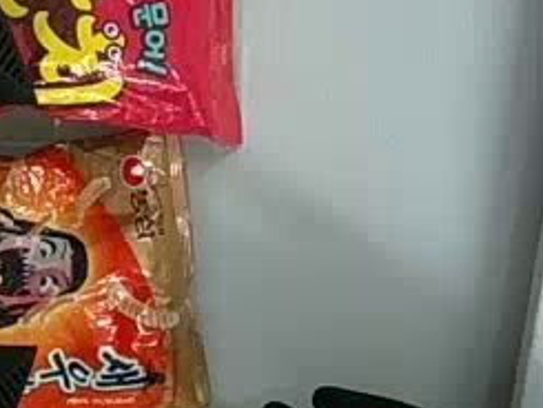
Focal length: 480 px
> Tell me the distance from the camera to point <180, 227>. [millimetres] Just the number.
251
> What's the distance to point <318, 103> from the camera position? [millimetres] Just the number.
247
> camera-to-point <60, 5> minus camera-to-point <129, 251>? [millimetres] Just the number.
-47
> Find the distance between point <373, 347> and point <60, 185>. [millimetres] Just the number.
185
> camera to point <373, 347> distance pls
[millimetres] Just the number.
261
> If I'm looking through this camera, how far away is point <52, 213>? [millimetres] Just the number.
234
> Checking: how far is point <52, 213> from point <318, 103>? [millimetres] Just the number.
146
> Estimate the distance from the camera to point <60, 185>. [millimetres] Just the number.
239
